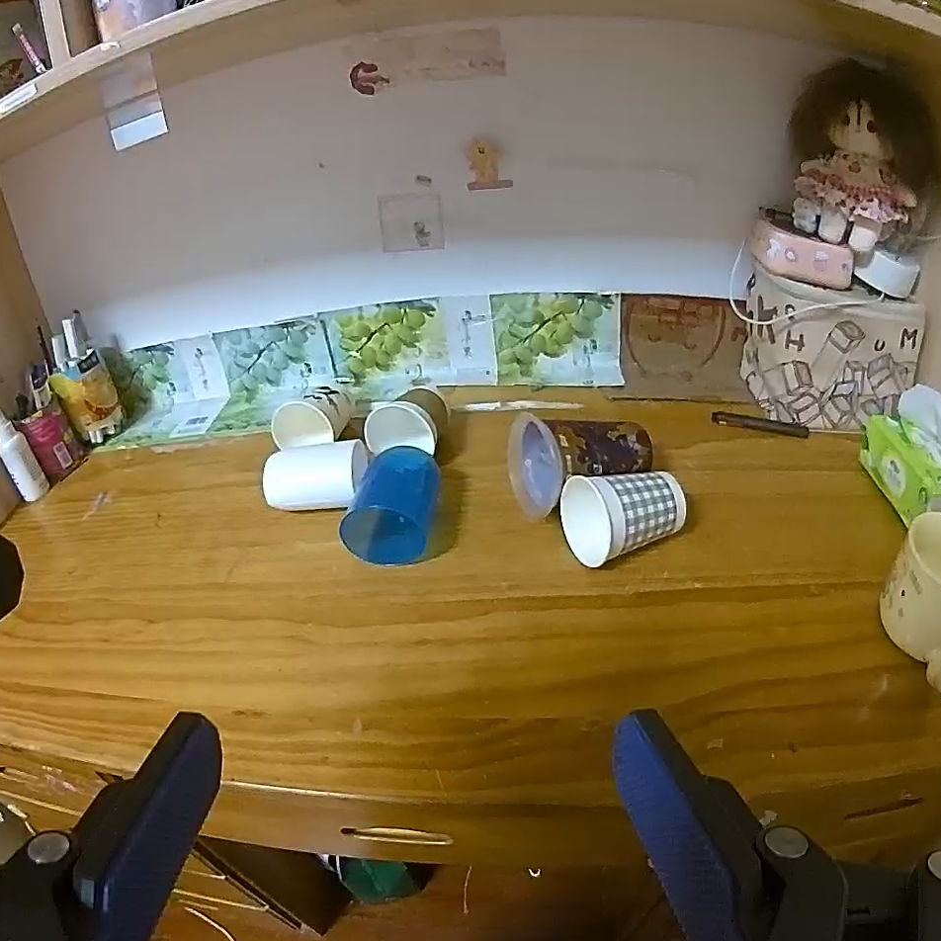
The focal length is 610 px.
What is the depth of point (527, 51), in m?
0.472
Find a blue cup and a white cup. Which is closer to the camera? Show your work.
Blue cup: at (385, 529), depth ≈ 50.2 cm
White cup: at (319, 475), depth ≈ 55.3 cm
Compare the depths: 50.2 < 55.3
Closer to the camera: blue cup
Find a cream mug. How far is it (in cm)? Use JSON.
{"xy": [934, 627], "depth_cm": 32.2}
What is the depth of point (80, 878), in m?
0.066
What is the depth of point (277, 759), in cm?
39.1
